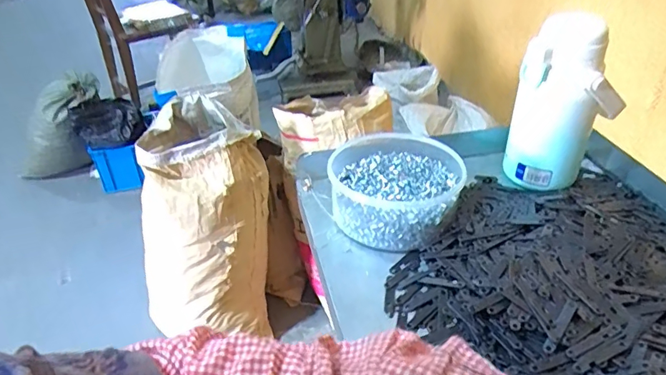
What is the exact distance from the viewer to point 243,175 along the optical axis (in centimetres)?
124.9

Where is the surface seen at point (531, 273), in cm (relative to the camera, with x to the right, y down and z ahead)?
(18.0, 7.8, 45.0)

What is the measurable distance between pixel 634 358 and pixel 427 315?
16.3 centimetres

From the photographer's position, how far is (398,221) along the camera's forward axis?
51.9cm

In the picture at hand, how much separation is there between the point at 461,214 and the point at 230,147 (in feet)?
2.57

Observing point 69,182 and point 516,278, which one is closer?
point 516,278

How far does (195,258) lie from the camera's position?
4.082 feet

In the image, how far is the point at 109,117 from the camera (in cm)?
208.0

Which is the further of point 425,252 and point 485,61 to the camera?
point 485,61

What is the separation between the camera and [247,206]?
127.2 centimetres

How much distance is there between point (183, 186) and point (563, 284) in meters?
0.96

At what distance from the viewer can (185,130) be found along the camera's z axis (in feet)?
4.88

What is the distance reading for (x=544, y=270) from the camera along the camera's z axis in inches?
17.89

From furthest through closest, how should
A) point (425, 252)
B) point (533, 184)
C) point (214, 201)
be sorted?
1. point (214, 201)
2. point (533, 184)
3. point (425, 252)

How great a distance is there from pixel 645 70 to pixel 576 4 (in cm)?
39.2

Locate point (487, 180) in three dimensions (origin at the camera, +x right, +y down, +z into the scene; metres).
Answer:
(0.201, -0.009, 0.649)

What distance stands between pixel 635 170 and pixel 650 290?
0.22 m

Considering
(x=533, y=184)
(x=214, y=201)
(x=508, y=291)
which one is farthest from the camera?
(x=214, y=201)

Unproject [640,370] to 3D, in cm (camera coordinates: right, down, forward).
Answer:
(23.5, 14.0, 38.1)

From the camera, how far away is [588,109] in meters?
0.56

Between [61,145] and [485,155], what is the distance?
1.98m

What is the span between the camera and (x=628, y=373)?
14.96 inches
